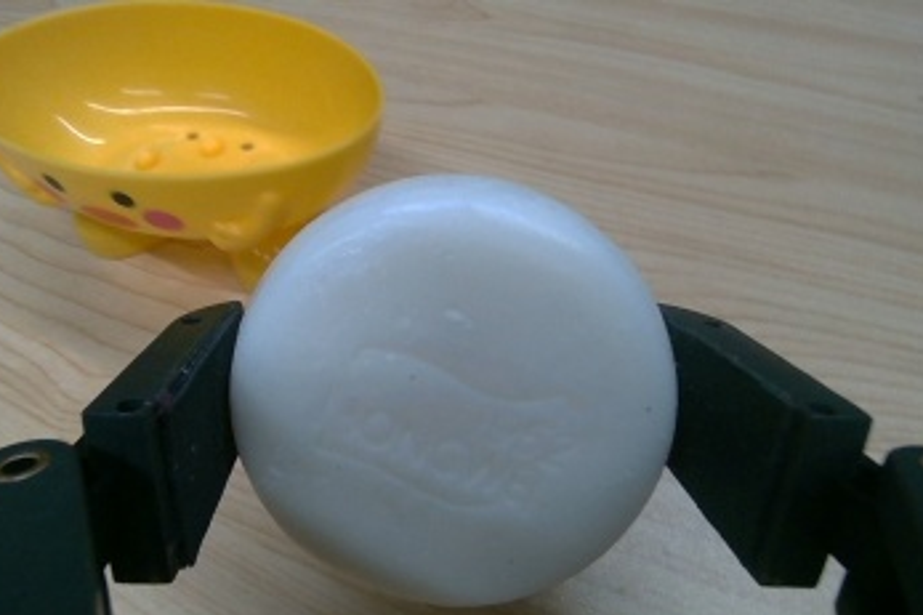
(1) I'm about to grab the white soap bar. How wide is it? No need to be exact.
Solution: The true width of the white soap bar is 6 cm.
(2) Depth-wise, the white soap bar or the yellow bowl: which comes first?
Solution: For the white soap bar versus the yellow bowl, closer to the camera is the white soap bar.
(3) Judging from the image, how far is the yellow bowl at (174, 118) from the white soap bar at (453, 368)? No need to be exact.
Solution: In the real scene, the yellow bowl at (174, 118) and the white soap bar at (453, 368) are separated by 16 cm, point to point.
